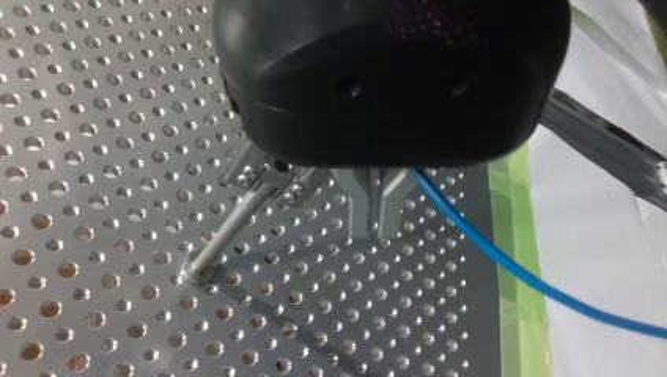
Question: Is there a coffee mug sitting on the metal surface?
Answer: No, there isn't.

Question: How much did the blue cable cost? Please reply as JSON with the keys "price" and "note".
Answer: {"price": null, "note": "The photo doesn't show what the cable cost."}

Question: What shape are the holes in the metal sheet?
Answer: Round.

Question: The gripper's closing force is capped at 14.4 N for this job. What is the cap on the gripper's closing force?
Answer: The gripper's closing force is capped at 14.4 N.

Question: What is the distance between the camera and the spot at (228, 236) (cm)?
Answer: 22.2

